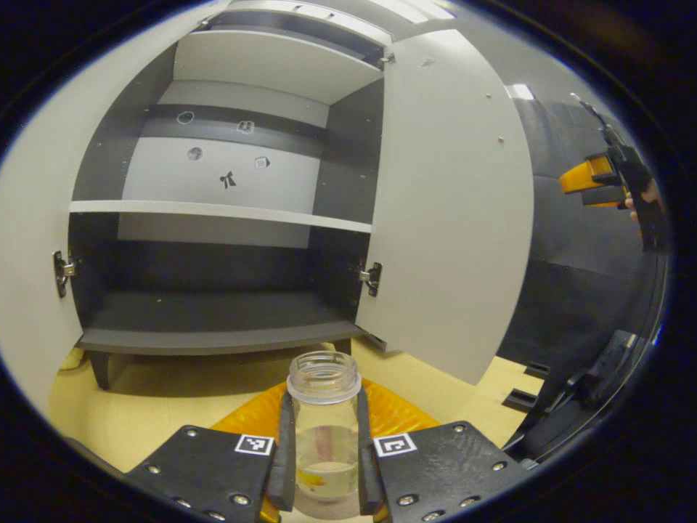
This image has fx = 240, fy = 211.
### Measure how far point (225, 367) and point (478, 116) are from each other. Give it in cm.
66.0 centimeters.

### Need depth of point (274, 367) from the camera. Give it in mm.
422 millimeters.

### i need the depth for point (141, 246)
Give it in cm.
37.0 centimeters.

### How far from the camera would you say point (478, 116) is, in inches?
9.0 inches.

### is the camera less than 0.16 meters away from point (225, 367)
No.

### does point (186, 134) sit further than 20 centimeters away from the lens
Yes.

